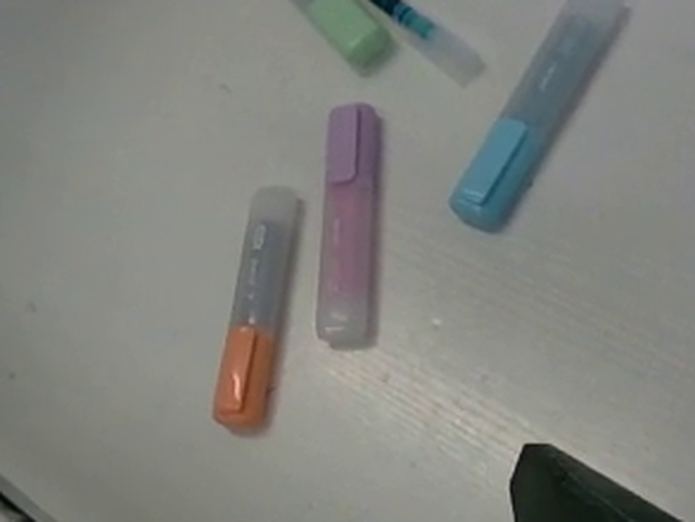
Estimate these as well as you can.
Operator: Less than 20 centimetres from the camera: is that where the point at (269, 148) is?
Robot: No
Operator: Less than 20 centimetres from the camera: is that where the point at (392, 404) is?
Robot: No
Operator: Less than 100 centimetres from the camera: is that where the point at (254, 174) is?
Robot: Yes
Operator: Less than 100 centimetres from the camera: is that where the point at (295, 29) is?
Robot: Yes
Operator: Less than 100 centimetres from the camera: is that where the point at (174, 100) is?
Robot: Yes
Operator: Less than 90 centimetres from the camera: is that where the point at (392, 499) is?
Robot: Yes
